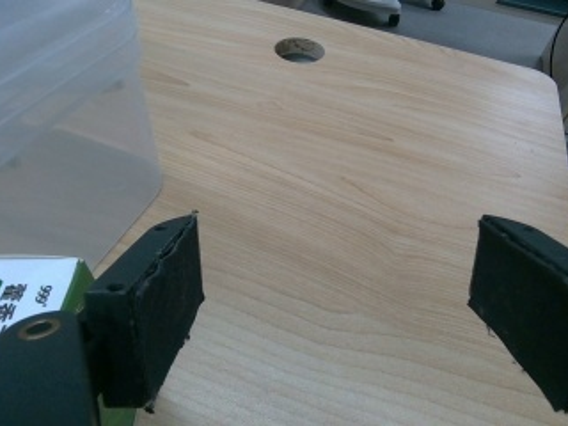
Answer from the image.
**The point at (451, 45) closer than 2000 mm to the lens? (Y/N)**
Y

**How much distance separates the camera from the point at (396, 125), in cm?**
About 31.0 cm

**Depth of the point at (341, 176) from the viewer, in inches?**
About 10.6 in

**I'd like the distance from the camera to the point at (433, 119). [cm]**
About 31.9 cm

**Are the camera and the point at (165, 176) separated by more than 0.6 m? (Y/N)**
N

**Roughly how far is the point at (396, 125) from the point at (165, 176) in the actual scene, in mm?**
About 183 mm

